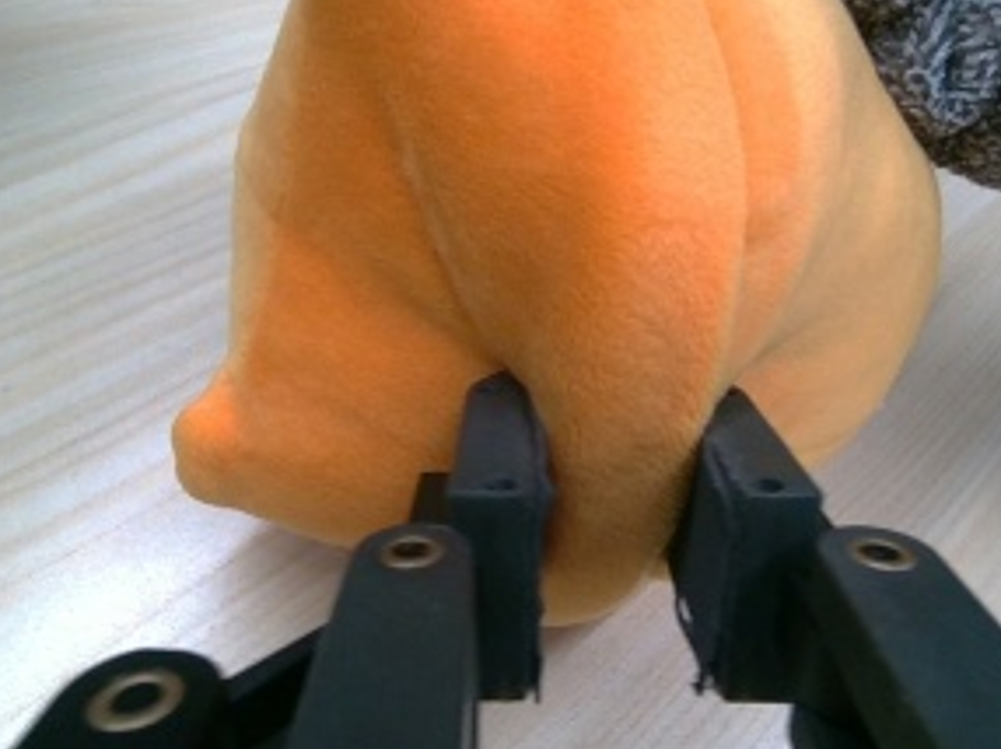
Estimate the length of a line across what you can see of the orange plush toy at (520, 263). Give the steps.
Real size ≈ 10.4 cm
Opposite edges: (235, 199), (904, 350)
Size in the image = √((904 − 235)² + (350 − 199)²) = 686 px
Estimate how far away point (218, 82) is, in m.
0.236
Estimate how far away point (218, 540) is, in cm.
14.8
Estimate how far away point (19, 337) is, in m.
0.168
